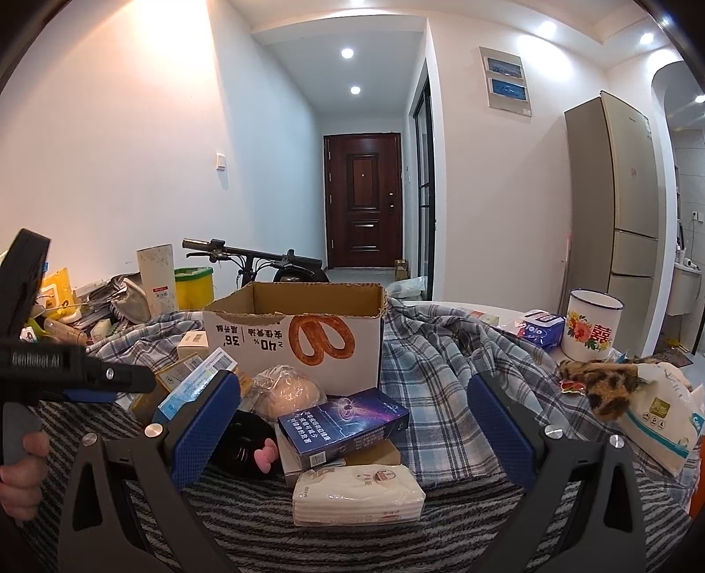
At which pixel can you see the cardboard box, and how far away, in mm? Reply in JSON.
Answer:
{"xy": [300, 335], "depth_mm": 272}

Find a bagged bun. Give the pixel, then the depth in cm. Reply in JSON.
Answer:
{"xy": [291, 392], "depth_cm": 21.7}

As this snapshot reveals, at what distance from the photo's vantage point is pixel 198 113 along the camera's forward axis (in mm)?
972

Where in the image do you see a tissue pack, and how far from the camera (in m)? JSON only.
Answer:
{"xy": [357, 494], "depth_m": 0.121}

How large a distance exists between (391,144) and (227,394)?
14.456ft

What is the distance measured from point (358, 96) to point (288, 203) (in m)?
1.824

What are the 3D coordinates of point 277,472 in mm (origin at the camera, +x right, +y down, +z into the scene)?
(-58, 140, 174)

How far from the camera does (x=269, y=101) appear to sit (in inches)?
69.04

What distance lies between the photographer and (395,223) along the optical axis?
411.8 centimetres

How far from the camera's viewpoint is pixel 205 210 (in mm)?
1194

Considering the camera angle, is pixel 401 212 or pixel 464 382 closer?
pixel 464 382

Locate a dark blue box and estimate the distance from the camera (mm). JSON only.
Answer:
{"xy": [344, 423], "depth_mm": 193}

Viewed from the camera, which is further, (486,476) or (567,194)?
(567,194)

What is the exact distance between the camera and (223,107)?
3.836 ft

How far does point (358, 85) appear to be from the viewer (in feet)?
8.033

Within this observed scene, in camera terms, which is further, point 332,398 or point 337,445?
point 332,398

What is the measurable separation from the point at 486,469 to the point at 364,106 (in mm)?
4071

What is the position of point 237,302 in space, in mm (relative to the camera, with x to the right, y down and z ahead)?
(-164, 11, 366)

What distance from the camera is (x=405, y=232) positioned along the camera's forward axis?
153.92 inches

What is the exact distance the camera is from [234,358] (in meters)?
0.292

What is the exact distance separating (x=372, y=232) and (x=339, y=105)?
204.2 cm

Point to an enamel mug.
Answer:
(593, 326)
